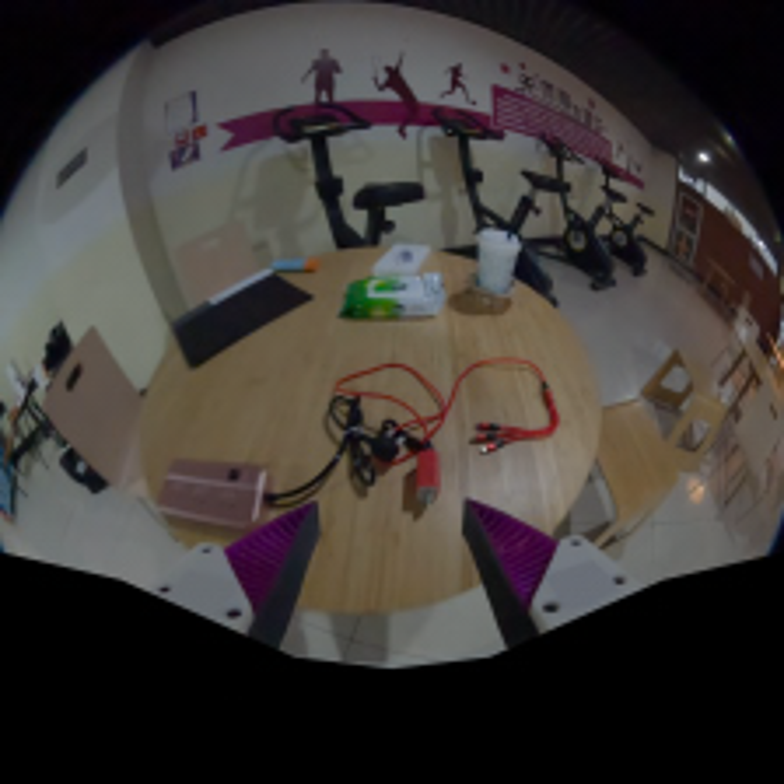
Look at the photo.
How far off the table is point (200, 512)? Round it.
Relative to the table, the height of point (200, 512) is 3 centimeters.

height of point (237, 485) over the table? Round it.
Relative to the table, the height of point (237, 485) is 3 centimeters.

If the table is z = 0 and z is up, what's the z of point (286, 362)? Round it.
Point (286, 362) is 0 centimeters above the table.

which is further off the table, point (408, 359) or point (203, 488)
The one that's higher is point (203, 488).

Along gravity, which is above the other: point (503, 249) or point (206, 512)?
Of point (503, 249) and point (206, 512), point (503, 249) is higher.

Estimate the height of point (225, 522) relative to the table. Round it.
Point (225, 522) is 3 centimeters above the table.

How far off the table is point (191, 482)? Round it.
Relative to the table, the height of point (191, 482) is 3 centimeters.

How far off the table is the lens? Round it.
The camera is 34 centimeters above the table.

